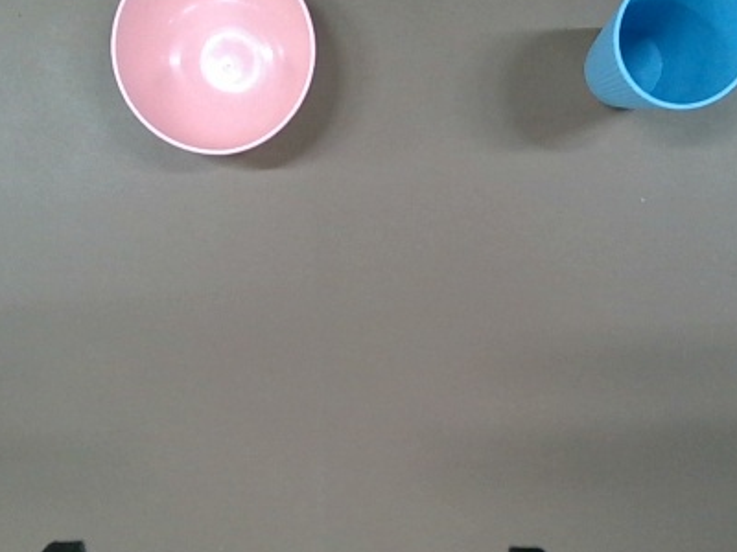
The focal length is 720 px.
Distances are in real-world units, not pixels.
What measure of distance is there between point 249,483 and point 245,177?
23.8 centimetres

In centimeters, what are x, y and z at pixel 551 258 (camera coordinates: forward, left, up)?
(53.4, -13.6, 1.3)

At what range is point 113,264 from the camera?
54.0 cm

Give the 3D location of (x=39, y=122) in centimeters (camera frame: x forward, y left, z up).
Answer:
(53.0, 24.6, 11.5)

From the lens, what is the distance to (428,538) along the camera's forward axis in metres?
0.558

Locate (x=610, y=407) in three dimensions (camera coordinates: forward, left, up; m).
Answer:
(0.545, -0.185, -0.101)

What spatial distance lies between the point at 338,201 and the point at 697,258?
0.269 meters

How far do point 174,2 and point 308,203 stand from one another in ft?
0.543

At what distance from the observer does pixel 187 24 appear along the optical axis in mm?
502

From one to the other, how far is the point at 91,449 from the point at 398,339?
260 millimetres

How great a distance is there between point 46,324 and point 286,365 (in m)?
0.189

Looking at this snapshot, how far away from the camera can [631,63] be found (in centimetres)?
51.9

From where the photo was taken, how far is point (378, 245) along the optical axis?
53.5 cm

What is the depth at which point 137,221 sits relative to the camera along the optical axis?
0.536 m

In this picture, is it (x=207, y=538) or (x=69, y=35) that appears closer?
(x=69, y=35)

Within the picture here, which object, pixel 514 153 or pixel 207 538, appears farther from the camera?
pixel 207 538

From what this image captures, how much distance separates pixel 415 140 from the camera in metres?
0.527

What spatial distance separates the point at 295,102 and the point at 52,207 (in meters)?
0.210

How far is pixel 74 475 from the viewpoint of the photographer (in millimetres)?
558

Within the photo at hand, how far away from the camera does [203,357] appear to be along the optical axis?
0.546m
